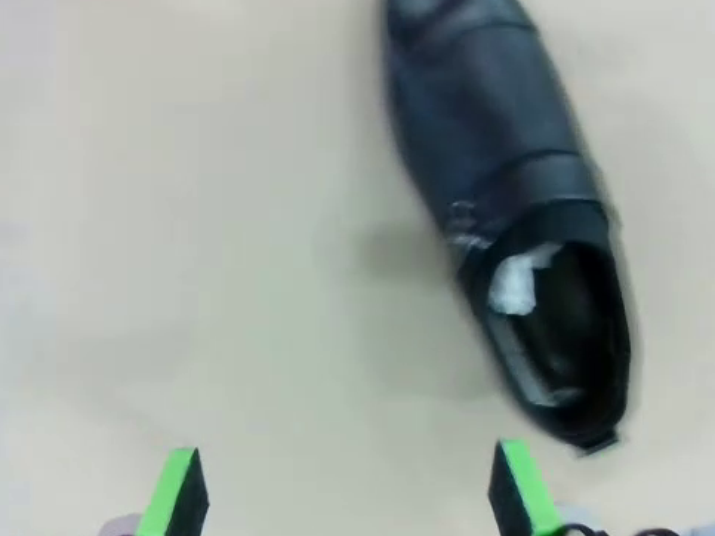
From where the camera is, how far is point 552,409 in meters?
0.236

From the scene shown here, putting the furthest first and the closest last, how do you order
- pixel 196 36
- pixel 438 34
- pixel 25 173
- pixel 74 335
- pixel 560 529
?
pixel 74 335 > pixel 25 173 > pixel 196 36 > pixel 438 34 > pixel 560 529

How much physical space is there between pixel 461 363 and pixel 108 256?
9.44 inches

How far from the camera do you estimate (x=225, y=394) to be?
0.347 metres

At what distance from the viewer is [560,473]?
333 mm

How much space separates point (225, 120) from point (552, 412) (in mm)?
239

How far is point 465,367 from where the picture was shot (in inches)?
12.69

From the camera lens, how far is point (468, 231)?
227mm

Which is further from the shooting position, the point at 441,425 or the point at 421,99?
the point at 441,425

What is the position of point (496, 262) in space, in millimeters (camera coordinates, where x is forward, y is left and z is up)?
(216, -57, 3)

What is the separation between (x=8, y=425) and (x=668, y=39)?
0.572 metres

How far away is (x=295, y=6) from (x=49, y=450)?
1.286 feet

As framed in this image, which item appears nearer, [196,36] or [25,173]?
[196,36]

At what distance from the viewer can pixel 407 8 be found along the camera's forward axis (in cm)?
25.3

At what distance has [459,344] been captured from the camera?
319 millimetres

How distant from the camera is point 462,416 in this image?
33.1 cm

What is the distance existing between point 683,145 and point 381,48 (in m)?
0.185

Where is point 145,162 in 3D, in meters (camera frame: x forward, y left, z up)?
(0.315, 0.132, 0.068)

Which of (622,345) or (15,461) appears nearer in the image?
(622,345)

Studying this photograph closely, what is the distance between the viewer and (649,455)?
323mm

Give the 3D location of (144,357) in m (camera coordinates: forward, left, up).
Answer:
(0.349, 0.148, -0.061)

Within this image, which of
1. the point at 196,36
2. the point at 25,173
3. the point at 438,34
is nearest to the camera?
the point at 438,34

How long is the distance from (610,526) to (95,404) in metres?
0.403
